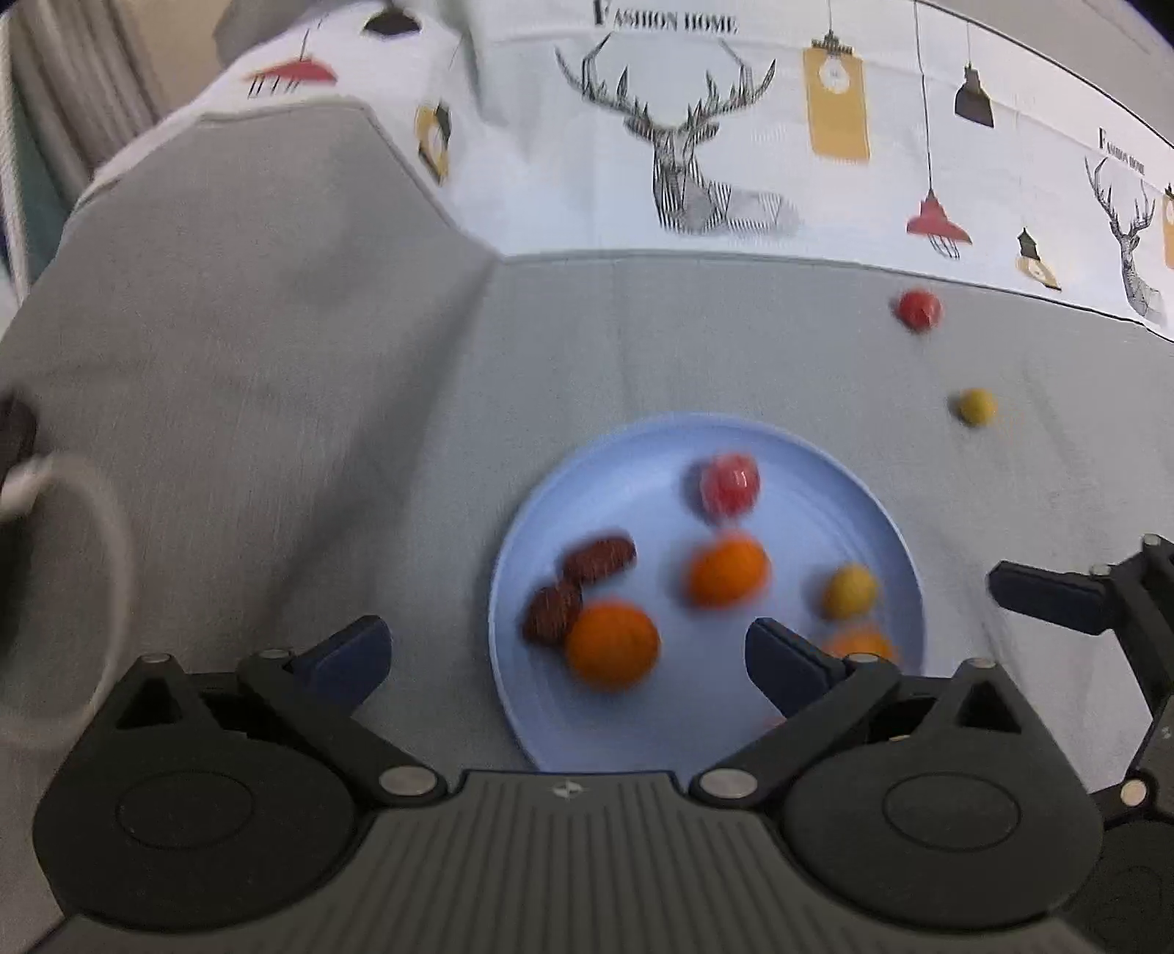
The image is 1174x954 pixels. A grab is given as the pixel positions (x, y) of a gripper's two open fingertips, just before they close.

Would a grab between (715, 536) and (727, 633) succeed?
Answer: Yes

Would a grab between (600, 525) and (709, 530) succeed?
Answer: No

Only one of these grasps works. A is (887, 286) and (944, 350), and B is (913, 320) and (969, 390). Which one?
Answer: A

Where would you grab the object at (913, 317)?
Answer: [[891, 283], [947, 354]]

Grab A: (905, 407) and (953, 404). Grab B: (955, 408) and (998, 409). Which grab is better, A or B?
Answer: B

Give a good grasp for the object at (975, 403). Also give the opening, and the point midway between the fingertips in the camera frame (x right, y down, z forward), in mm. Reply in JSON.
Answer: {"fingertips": [[951, 385], [999, 432]], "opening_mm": 47, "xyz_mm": [273, -56, 295]}

